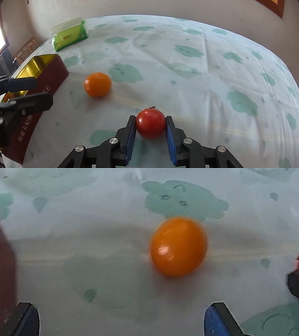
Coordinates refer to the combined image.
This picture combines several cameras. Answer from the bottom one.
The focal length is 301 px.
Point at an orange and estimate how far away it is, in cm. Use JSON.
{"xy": [178, 246], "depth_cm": 17.1}
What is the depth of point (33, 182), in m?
0.234
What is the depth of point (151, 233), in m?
0.208
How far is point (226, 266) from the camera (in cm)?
19.4
